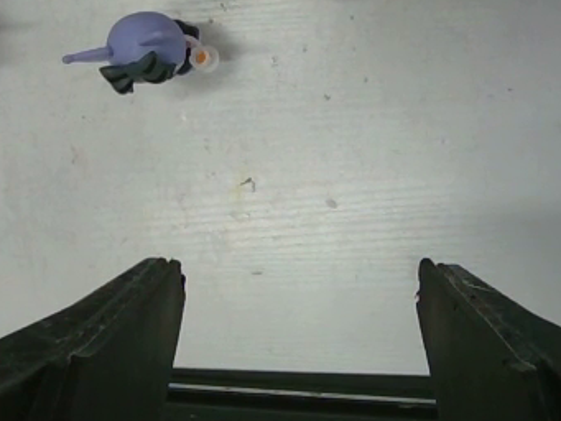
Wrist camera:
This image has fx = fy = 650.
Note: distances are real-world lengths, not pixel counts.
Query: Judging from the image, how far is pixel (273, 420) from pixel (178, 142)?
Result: Pixel (273, 420) and pixel (178, 142) are 6.4 in apart.
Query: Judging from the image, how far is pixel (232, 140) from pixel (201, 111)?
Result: Pixel (232, 140) and pixel (201, 111) are 0.9 in apart.
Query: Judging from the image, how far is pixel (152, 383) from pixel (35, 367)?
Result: Pixel (152, 383) and pixel (35, 367) are 1.7 in apart.
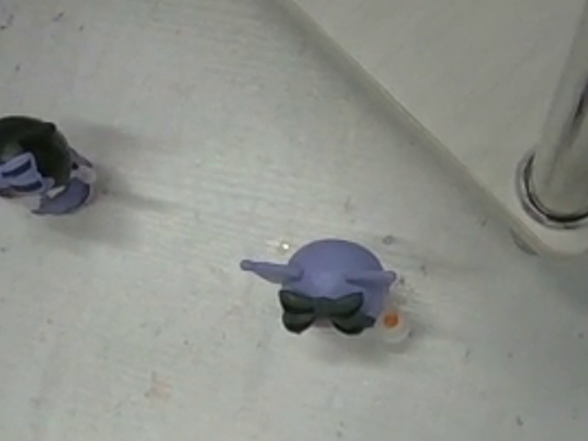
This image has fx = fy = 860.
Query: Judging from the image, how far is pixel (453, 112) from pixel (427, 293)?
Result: Pixel (453, 112) and pixel (427, 293) are 3.3 in apart.
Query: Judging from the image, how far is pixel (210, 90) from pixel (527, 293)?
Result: Pixel (210, 90) and pixel (527, 293) are 6.2 in apart.
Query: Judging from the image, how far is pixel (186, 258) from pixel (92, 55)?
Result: Pixel (186, 258) and pixel (92, 55) are 4.0 in apart.
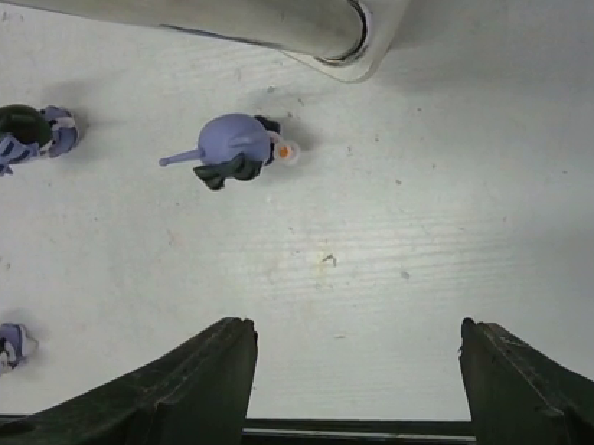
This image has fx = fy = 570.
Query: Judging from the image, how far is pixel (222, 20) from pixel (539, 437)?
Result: Pixel (222, 20) and pixel (539, 437) are 4.0 in apart.
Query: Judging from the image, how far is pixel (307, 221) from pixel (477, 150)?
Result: Pixel (307, 221) and pixel (477, 150) are 4.1 in apart.
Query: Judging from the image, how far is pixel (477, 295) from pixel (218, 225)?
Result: Pixel (477, 295) and pixel (218, 225) are 6.3 in apart.
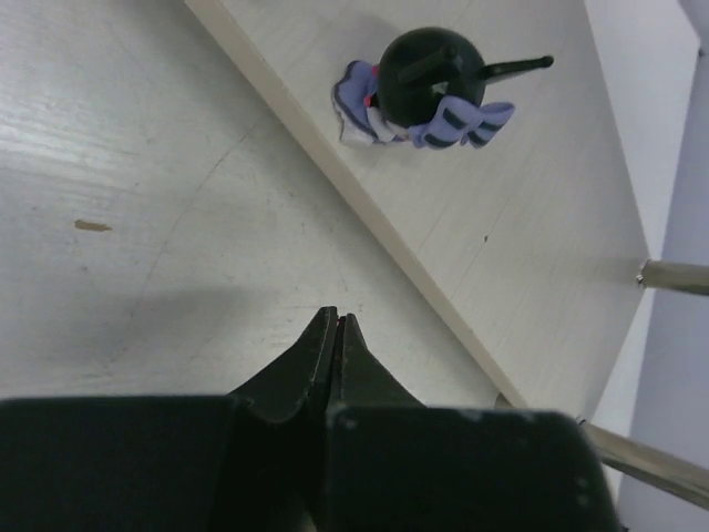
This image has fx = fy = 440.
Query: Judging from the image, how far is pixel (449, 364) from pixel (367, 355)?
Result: Pixel (449, 364) and pixel (367, 355) are 9.5 in apart.
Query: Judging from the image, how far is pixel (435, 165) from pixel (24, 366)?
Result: Pixel (435, 165) and pixel (24, 366) are 7.1 in apart.
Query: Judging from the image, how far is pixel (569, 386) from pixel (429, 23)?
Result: Pixel (569, 386) and pixel (429, 23) are 10.4 in apart.
